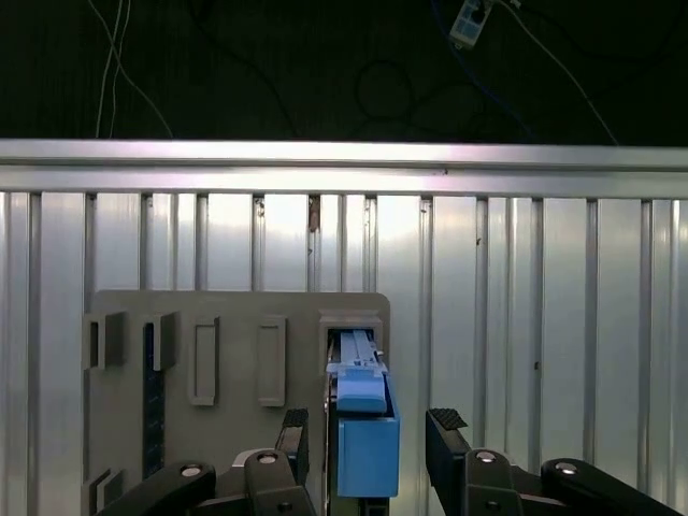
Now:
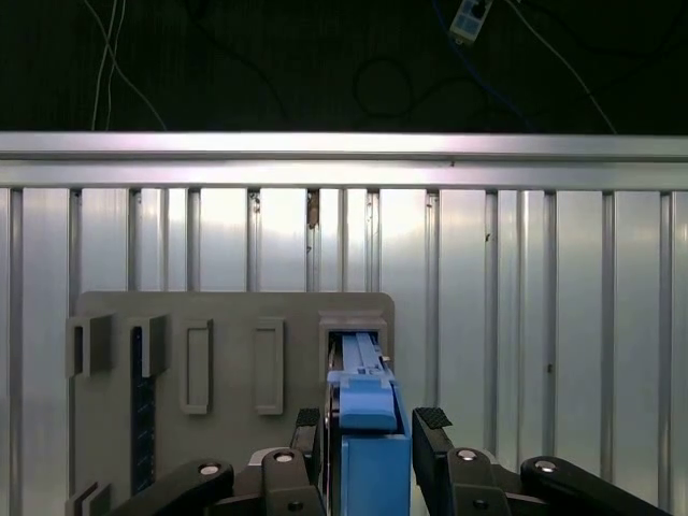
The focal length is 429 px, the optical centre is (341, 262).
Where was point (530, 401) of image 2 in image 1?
[517, 396]
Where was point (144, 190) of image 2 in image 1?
[155, 195]
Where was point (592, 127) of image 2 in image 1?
[589, 131]
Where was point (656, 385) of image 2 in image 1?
[636, 381]
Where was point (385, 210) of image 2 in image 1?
[381, 215]
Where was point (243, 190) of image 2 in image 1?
[248, 196]
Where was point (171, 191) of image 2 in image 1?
[180, 196]
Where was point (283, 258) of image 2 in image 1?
[285, 260]
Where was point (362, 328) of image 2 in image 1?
[359, 326]
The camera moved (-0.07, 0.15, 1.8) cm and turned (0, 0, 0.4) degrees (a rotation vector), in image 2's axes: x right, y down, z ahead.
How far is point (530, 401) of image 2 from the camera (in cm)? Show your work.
Same point in image 1: (517, 396)
Lens distortion: small
Without the rotation = (517, 396) rotated by (0, 0, -0.4) degrees = (518, 395)
Shift in x = 518 − 530 = -12 px
Pixels from centre = 518 − 341 = 177 px
Depth = (focal length × move right − pixels from centre × move ahead) / shift = (429 × (-0.07) − 177 × 1.8) / (-12) = (-30.03 − 318.6) / (-12) = -348.63 / (-12) = 29.1 cm
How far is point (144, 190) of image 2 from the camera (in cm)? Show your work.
Same point in image 1: (155, 195)
Lens distortion: small
Without the rotation = (155, 195) rotated by (0, 0, -0.4) degrees = (155, 196)
Shift in x = 155 − 144 = 11 px
Pixels from centre = 155 − 341 = -186 px
Depth = (focal length × move right − pixels from centre × move ahead) / shift = (429 × (-0.07) − (-186) × 1.8) / 11 = (-30.03 − (-334.8)) / 11 = 304.77 / 11 = 27.7 cm
